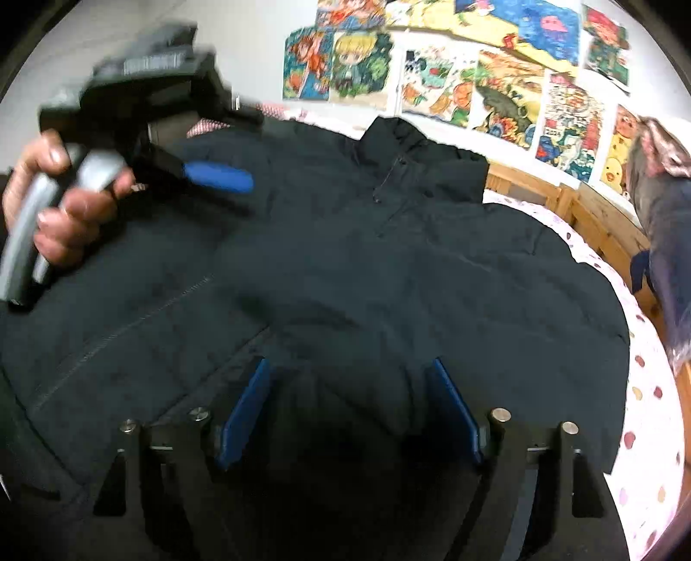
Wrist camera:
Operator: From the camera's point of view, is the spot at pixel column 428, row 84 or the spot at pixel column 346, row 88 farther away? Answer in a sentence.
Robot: I'd go with the spot at pixel column 346, row 88.
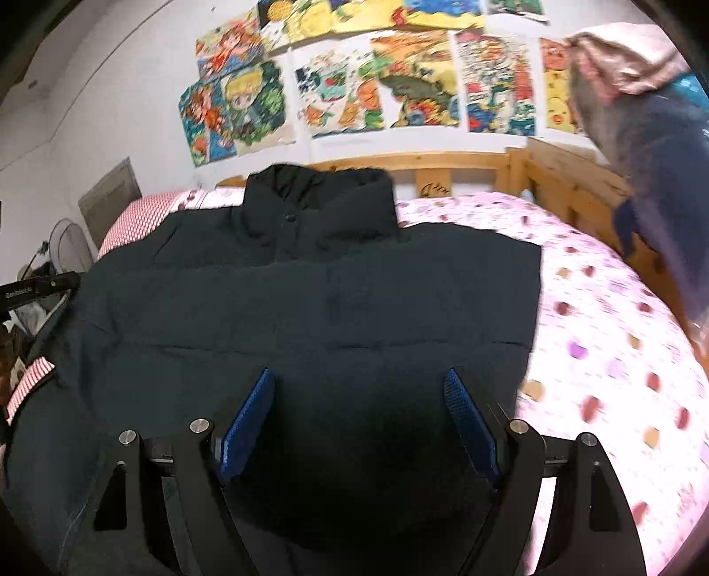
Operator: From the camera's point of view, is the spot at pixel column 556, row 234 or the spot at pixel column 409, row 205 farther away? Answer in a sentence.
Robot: I'd go with the spot at pixel column 409, row 205.
